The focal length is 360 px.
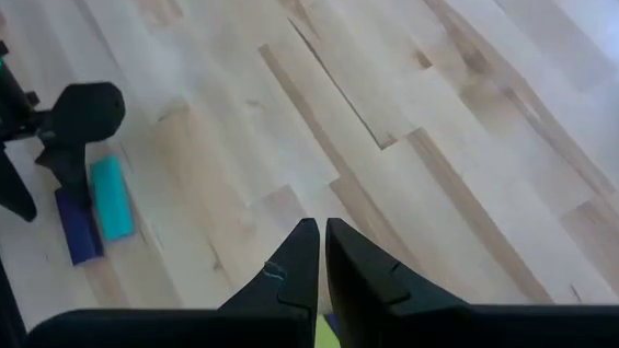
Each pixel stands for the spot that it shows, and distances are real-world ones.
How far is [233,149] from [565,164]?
29.4 cm

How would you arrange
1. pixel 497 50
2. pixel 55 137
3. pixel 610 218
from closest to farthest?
pixel 55 137 < pixel 610 218 < pixel 497 50

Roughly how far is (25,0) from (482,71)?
0.500m

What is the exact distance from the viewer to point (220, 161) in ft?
1.097

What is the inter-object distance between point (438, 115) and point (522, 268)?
147mm

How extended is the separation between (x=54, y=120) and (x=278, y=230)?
198mm

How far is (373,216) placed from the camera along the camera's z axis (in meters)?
0.315

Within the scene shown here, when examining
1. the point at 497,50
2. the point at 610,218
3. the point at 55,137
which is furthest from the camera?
the point at 497,50

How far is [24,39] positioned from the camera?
38.0 cm

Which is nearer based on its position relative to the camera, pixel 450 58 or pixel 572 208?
pixel 572 208

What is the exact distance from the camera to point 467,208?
0.312 meters

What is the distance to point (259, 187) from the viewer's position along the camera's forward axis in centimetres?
32.7

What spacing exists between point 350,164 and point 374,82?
0.084m

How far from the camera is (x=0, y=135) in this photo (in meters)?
0.251

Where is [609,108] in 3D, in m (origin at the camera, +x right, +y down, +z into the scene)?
(0.264, -0.057, 0.323)

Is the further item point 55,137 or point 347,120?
point 347,120

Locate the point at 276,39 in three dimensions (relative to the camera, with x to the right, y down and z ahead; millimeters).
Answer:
(-33, -136, 359)

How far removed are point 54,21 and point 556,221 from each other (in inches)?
21.29

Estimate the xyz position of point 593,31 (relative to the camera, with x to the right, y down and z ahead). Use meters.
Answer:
(0.263, -0.132, 0.339)

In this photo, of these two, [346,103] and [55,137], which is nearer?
[55,137]

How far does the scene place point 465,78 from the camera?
0.337m

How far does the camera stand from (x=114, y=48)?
370 mm

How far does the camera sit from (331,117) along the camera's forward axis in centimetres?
33.7
